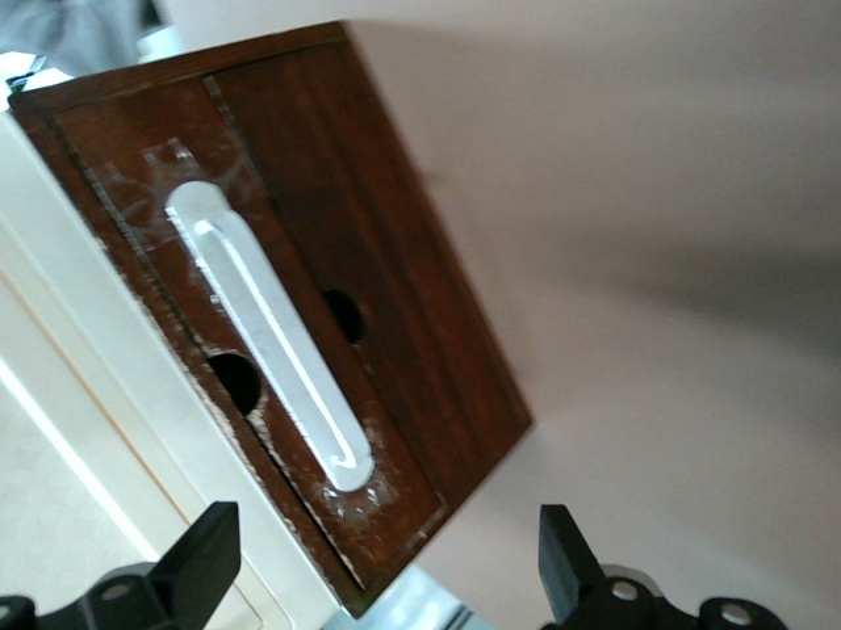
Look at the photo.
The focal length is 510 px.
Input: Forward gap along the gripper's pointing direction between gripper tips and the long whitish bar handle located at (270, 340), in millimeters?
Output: 144 mm
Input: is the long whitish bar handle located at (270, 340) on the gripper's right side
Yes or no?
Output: No
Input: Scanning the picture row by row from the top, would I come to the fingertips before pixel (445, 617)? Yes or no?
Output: Yes
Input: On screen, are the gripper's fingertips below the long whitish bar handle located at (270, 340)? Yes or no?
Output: Yes
